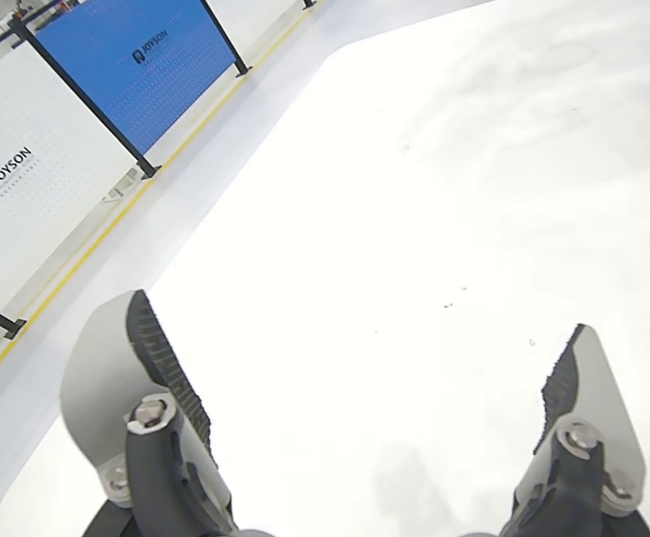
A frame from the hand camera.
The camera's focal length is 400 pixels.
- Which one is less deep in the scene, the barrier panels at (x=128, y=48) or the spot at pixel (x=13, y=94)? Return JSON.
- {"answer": "spot at pixel (x=13, y=94)"}
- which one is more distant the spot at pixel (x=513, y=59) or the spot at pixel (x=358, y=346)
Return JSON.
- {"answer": "spot at pixel (x=513, y=59)"}
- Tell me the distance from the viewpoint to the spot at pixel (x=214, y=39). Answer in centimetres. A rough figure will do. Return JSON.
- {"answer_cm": 371}
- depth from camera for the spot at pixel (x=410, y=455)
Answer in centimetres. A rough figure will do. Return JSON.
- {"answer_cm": 26}
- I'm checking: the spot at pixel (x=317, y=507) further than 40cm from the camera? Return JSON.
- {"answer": false}
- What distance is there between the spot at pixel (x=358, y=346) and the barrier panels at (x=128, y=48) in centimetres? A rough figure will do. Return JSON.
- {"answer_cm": 357}
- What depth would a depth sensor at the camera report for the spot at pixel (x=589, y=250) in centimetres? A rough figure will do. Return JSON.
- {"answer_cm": 29}
